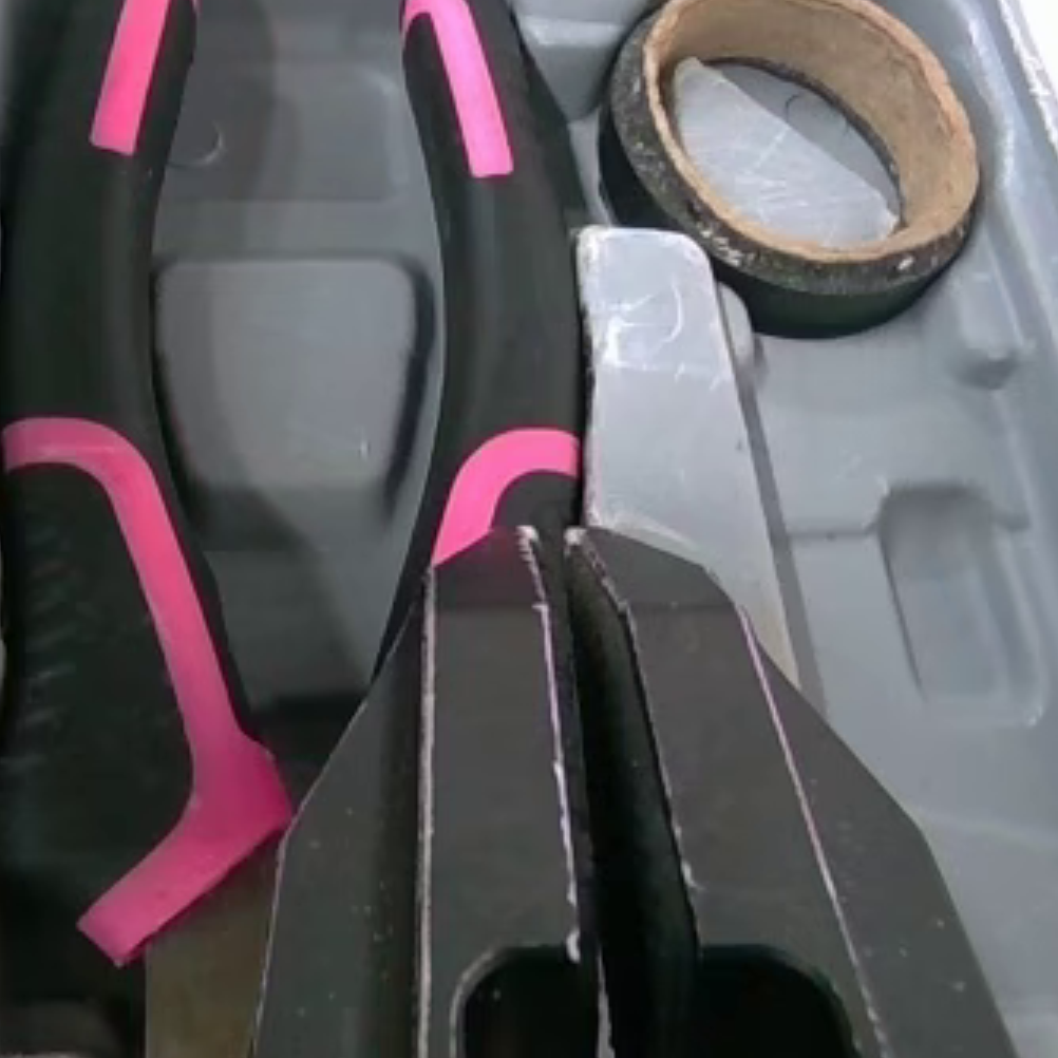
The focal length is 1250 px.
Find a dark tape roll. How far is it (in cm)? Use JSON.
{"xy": [815, 33], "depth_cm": 13.9}
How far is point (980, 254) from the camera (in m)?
0.131
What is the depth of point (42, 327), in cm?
10.7
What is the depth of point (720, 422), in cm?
11.5
